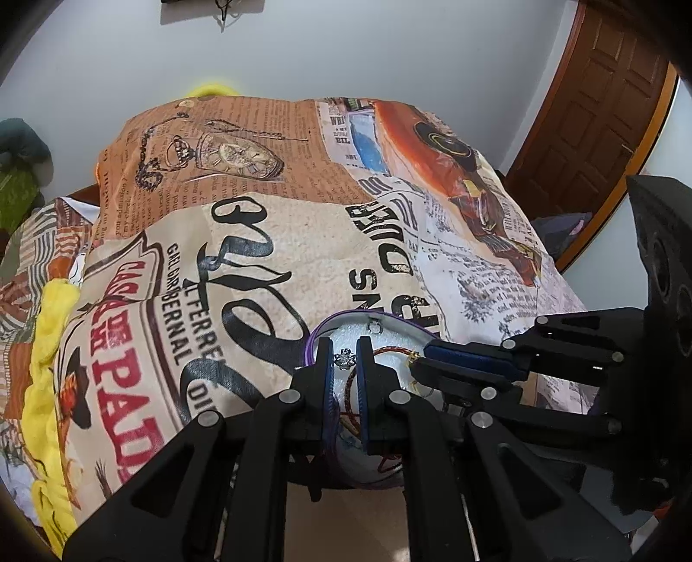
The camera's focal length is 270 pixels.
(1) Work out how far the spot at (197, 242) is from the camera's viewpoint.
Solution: 21.2 cm
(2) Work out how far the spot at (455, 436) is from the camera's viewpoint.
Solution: 6.4 cm
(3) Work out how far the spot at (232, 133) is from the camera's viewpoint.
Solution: 36.3 cm
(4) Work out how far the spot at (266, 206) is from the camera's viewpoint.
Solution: 23.9 cm
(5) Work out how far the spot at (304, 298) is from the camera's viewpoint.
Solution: 17.7 cm
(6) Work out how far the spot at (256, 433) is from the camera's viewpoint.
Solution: 6.1 cm
